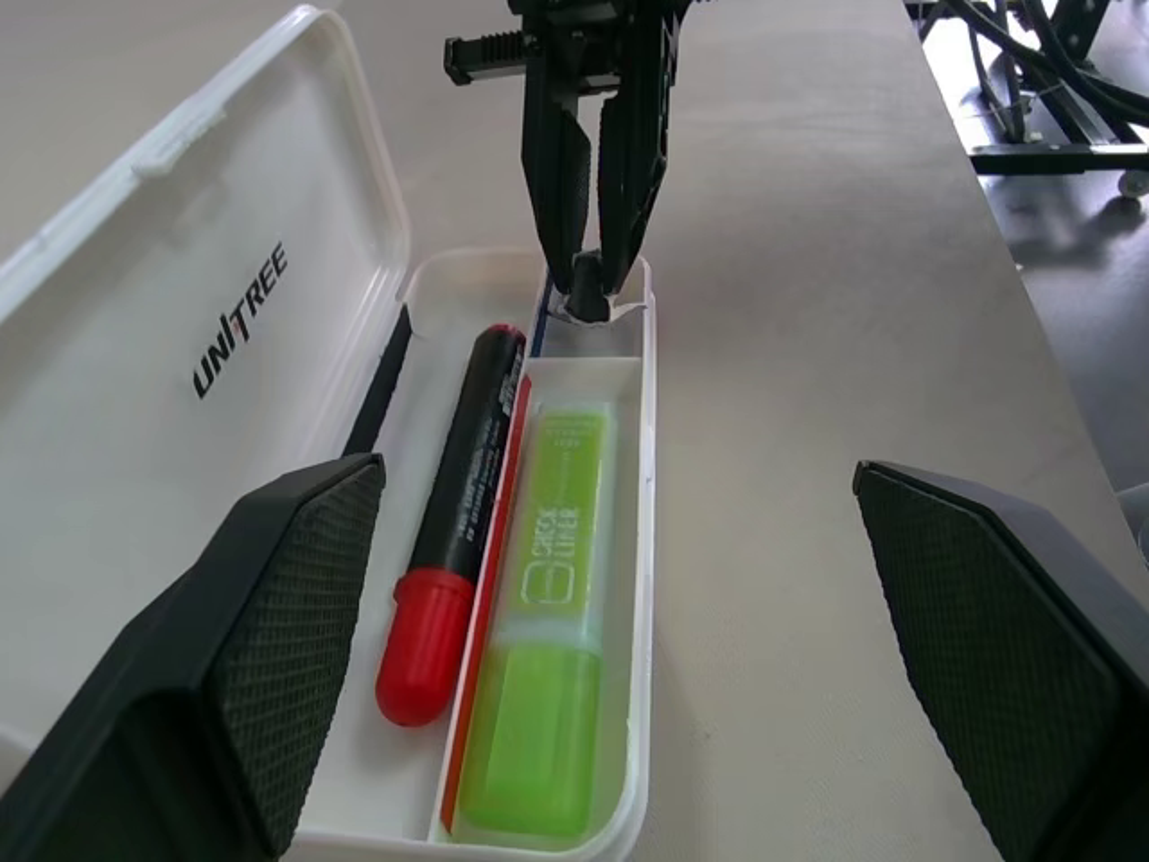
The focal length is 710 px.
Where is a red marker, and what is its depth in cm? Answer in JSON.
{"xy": [417, 681], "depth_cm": 13.8}
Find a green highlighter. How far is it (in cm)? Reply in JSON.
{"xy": [528, 762], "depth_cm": 13.1}
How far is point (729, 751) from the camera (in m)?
0.142
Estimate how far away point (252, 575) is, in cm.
6.5
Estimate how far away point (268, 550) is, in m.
0.068
